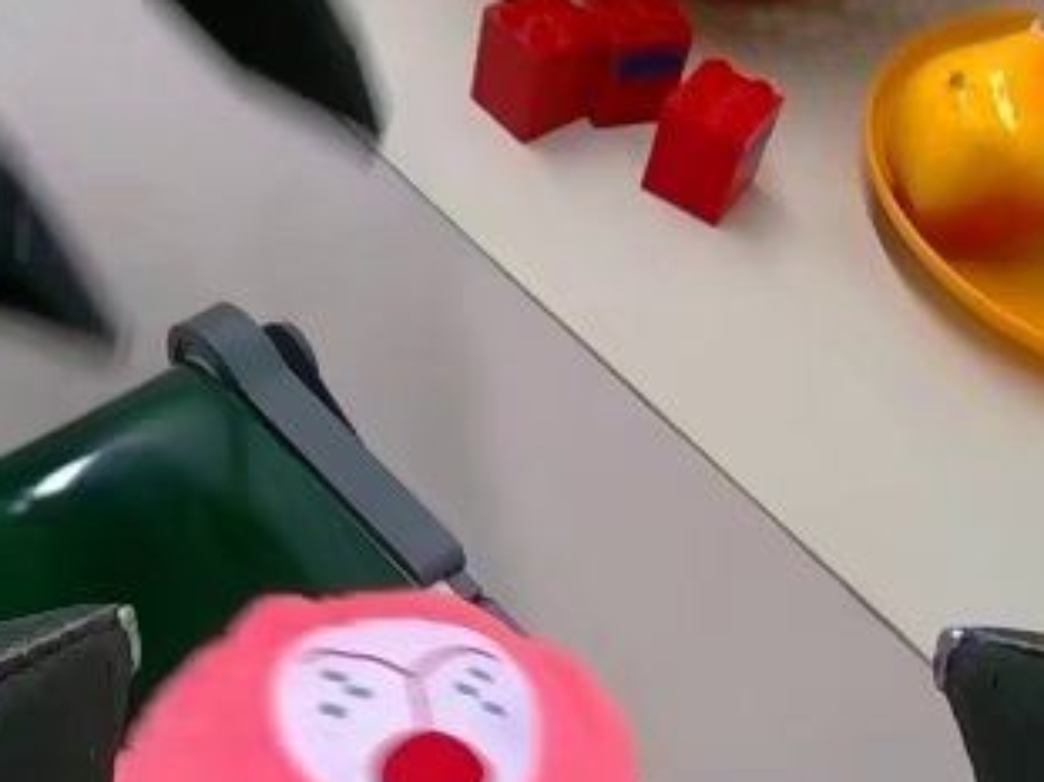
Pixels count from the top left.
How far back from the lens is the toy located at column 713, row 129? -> ~43.0 cm
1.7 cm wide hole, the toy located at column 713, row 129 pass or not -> No
